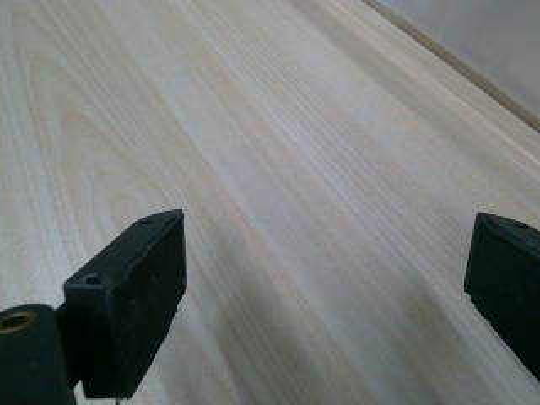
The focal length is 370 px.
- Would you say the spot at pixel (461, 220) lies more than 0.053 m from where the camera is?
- yes
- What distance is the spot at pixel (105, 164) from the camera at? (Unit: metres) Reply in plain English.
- About 0.146 m from the camera.
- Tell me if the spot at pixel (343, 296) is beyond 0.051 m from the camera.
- yes
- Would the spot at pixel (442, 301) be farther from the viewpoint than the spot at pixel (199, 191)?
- no
